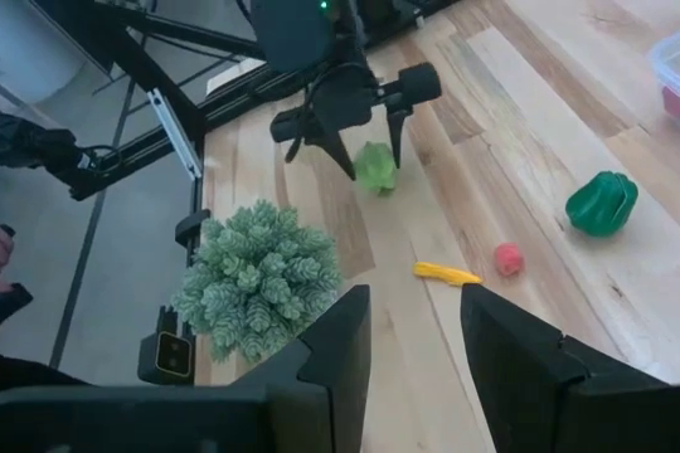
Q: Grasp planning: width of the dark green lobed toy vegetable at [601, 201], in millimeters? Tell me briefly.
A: The dark green lobed toy vegetable at [601, 201] has a width of 54 millimeters.
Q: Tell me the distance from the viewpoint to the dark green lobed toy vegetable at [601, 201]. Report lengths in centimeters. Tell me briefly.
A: From the lens, the dark green lobed toy vegetable at [601, 201] is about 33.4 centimeters away.
